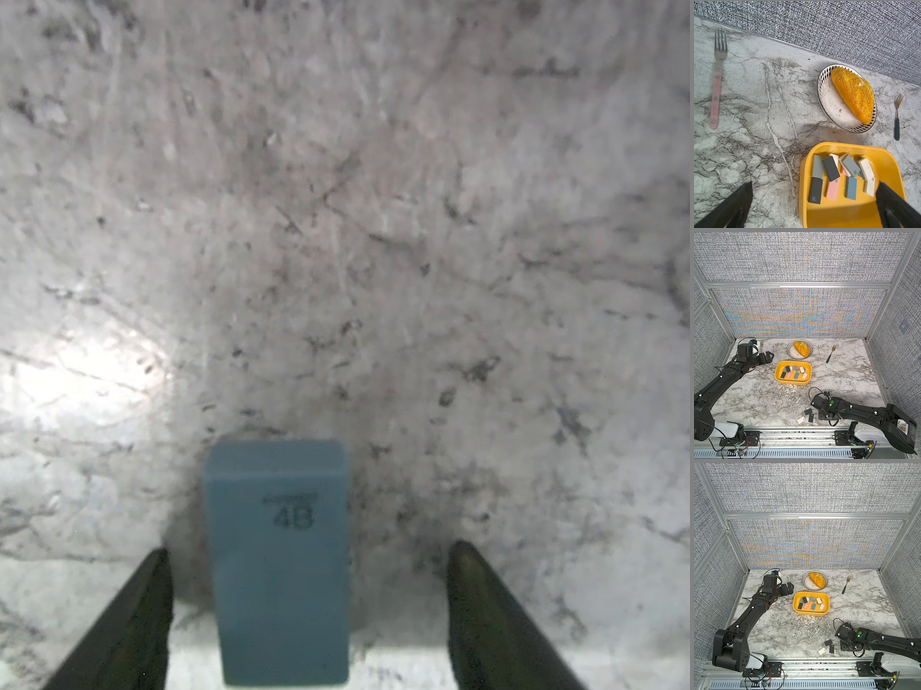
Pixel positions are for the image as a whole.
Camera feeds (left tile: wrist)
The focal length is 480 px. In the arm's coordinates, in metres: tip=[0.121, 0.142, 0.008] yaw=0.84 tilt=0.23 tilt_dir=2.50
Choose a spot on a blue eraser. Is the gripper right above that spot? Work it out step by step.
Blue eraser: pixel (277, 563)
Going straight down, the gripper lands at: (315, 578)
Gap right in the image ≈ -0.007 m
Gap up in the image ≈ 0.010 m
Image right, in the arm's axes = (cos(yaw), sin(yaw)) = (cos(0.84), sin(0.84)) = (0.667, 0.745)
Image up, in the arm's axes = (-sin(yaw), cos(yaw)) = (-0.745, 0.667)
Move = gap right · image right + gap up · image up = -0.007 · (0.667, 0.745) + 0.010 · (-0.745, 0.667) = (-0.012, 0.001) m
New position = tip + move = (0.121, 0.142) + (-0.012, 0.001) = (0.109, 0.143) m
Length of the move = √((-0.012)² + 0.001²) = 0.012 m
Lined up (within 0.02 m)? 0.012 < 0.02, so yes
